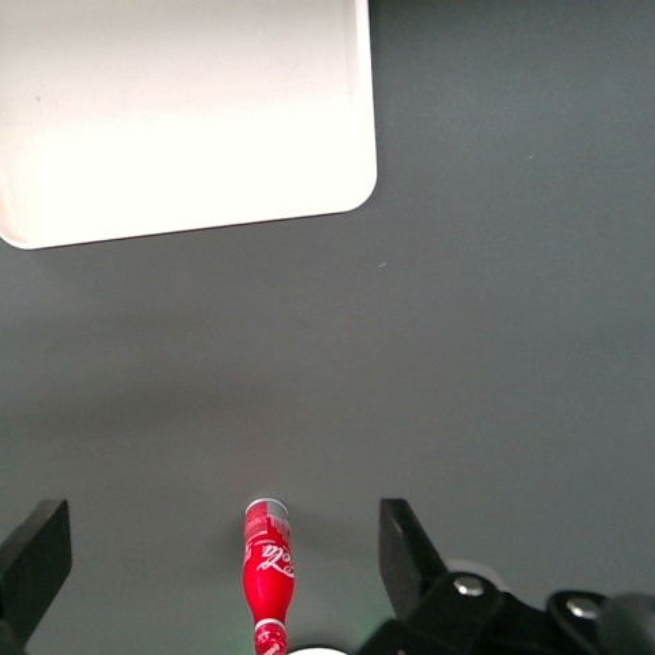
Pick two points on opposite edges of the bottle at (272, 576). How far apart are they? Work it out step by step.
Actual size ≈ 4.9 cm
Edges: (243, 576), (292, 576)
Apparent size = 292 − 243 = 49 px
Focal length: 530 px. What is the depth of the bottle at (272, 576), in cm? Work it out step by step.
Distance = focal length × actual size / apparent size = 530 × 4.9 / 49 = 53.0 cm
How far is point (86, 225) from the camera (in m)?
0.524
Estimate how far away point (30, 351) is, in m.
0.564
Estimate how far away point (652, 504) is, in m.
0.629
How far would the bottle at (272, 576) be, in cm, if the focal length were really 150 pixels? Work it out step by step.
Distance = focal length × actual size / apparent size = 150 × 4.9 / 49 = 15.0 cm
